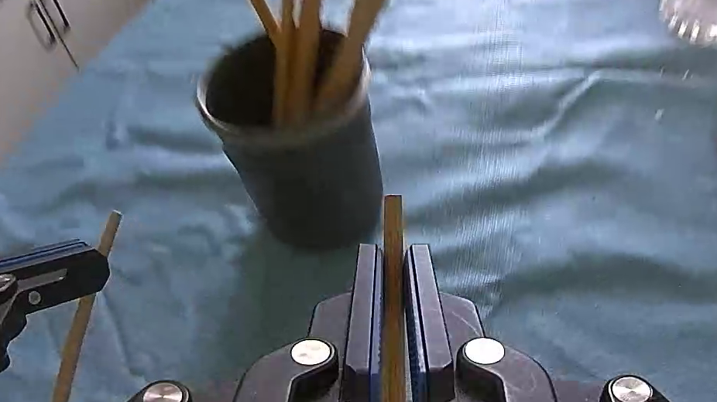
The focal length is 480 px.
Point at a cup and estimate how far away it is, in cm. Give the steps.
Pixel: (313, 185)
Edge pixels: (224, 150), (373, 133)
Size in the image = sqrt((373 - 224)^2 + (150 - 133)^2) = 150 px
Physical size: about 7.2 cm
Distance = focal length * physical size / size in the image = 480 * 7.2 / 150 = 23.0 cm
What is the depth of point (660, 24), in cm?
36.9
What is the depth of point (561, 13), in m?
0.397
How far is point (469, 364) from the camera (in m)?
0.069
